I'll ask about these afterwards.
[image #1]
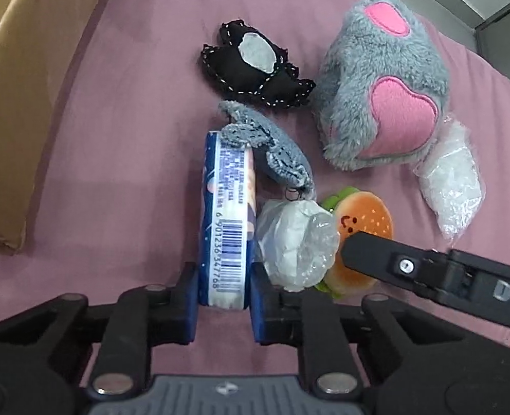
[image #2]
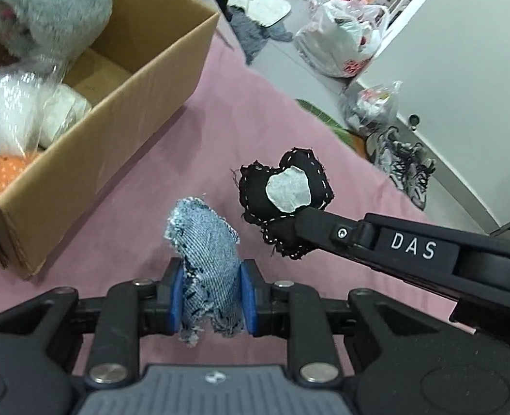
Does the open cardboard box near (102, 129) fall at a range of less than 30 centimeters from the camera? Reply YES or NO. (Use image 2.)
YES
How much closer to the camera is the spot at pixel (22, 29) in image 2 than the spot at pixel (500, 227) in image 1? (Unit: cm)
10
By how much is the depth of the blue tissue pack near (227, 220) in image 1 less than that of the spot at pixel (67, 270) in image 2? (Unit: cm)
4
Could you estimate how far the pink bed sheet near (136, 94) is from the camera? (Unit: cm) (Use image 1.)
18
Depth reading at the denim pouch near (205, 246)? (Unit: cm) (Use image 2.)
14
